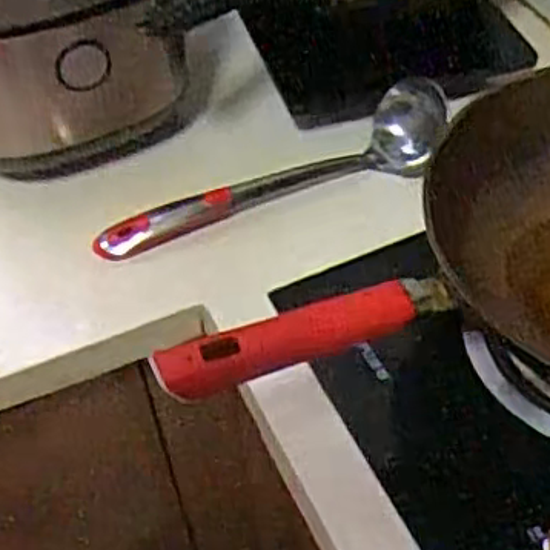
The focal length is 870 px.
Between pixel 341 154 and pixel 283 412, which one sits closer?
pixel 283 412

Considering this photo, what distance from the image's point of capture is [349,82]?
125.9 centimetres

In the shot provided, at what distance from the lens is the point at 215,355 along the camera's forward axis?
546 mm

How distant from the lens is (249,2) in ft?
3.389

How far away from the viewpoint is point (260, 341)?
54.3 cm

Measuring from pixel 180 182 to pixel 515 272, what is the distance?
1.259 feet

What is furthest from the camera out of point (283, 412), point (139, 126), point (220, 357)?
point (139, 126)

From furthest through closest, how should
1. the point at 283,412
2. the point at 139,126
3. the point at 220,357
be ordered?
the point at 139,126, the point at 283,412, the point at 220,357

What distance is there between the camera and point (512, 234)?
76.6cm

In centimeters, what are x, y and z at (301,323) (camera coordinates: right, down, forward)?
(1.7, 3.1, 54.6)

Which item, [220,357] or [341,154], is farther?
[341,154]

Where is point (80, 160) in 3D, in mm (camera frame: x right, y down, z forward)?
(-189, -111, 857)

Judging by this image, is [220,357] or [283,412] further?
[283,412]

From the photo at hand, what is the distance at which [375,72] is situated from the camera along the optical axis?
1.238 metres

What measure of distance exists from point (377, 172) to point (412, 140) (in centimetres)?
4.9

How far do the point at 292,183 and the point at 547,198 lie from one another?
256 millimetres

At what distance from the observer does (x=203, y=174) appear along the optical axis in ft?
3.140

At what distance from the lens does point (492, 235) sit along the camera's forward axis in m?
0.773

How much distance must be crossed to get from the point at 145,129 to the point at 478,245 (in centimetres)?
33.0

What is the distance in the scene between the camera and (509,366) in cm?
71.1

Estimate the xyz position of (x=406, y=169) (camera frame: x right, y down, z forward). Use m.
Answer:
(0.136, -0.109, 0.896)

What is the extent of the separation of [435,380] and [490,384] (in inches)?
1.84

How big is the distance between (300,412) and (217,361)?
0.164 meters
